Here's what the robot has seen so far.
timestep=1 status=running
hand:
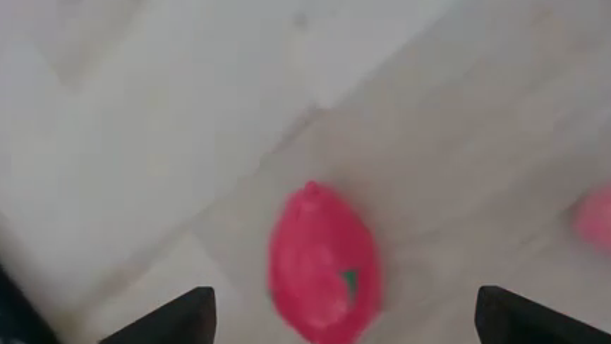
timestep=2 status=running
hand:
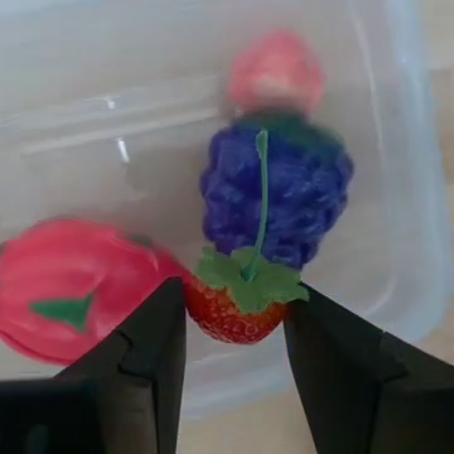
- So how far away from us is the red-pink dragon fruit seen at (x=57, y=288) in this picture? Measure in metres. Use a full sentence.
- The z-distance from the camera to the red-pink dragon fruit seen at (x=57, y=288) is 0.117 metres.
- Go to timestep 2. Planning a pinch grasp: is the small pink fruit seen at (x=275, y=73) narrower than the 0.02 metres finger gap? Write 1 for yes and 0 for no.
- 0
